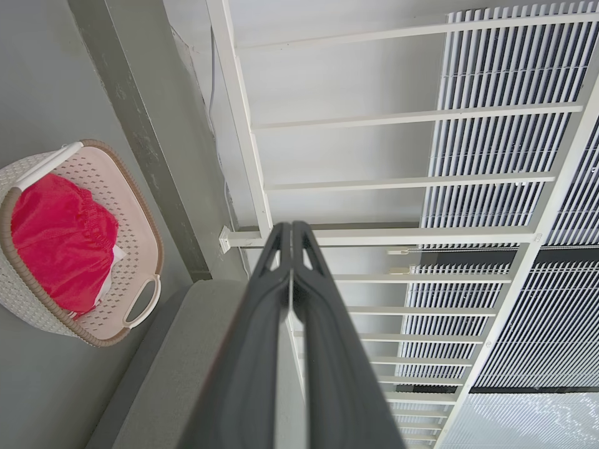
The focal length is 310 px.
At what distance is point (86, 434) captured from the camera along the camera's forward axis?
0.54 m

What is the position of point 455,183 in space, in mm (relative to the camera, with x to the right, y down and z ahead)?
(424, -115, 850)

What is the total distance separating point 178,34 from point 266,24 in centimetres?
25.1

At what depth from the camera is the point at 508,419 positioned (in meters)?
1.61

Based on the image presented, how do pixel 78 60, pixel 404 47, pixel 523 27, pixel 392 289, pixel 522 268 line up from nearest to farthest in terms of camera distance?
pixel 78 60, pixel 523 27, pixel 404 47, pixel 522 268, pixel 392 289

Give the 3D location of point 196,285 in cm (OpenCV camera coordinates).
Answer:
(-26.4, 15.5, 77.0)

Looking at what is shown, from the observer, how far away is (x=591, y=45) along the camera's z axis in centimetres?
63.9

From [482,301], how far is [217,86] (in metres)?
1.21

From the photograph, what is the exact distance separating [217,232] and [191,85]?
0.47 m

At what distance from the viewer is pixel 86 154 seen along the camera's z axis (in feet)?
1.44

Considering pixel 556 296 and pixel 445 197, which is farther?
pixel 556 296

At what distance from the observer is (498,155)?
80.4 cm

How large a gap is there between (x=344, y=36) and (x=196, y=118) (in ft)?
1.59

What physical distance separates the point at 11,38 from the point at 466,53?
0.87 m

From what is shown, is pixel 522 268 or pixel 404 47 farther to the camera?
pixel 522 268

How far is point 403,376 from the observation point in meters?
1.45

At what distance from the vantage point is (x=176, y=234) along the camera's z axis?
0.86 m

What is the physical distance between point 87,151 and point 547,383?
1959 millimetres

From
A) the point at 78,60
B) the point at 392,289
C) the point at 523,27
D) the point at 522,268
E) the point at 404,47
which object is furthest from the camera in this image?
the point at 392,289

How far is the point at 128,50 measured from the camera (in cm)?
58.5

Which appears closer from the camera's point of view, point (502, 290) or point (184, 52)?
point (184, 52)

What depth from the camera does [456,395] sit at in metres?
1.40

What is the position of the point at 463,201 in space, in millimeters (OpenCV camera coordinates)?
(479, -68, 912)
